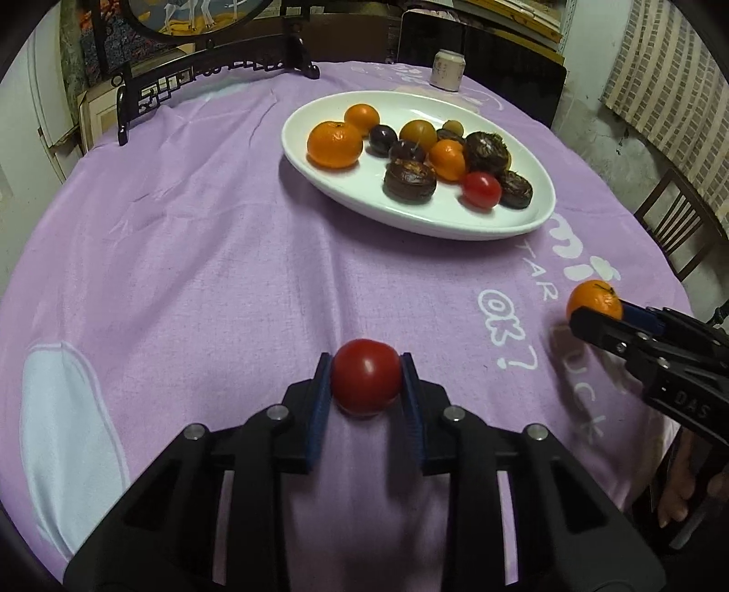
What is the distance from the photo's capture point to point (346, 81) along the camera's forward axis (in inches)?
15.72

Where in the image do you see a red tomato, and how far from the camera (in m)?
(482,189), 0.192 m

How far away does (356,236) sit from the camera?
0.600 ft

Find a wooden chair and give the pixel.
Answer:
(679, 219)

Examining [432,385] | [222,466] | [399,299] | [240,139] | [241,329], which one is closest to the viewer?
[222,466]

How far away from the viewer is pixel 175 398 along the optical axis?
109 millimetres

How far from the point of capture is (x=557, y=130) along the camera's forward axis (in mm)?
1178

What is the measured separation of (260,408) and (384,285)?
0.097 meters

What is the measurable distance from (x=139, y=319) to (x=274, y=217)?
0.114m

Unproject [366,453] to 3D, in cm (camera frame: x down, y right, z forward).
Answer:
(7.3, 0.1, 11.0)

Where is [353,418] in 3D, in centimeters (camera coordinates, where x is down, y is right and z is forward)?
(5.9, -0.5, 11.9)

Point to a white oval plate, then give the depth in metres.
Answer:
(360, 201), 0.154 metres

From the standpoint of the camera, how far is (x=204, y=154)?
8.92 inches

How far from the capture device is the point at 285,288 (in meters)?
0.153

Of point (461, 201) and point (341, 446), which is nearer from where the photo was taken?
point (341, 446)

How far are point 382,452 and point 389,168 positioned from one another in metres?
0.184

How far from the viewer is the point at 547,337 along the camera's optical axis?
15.7 centimetres

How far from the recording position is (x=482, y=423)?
0.070 m

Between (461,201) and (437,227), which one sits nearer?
(437,227)

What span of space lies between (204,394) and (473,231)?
0.170 meters
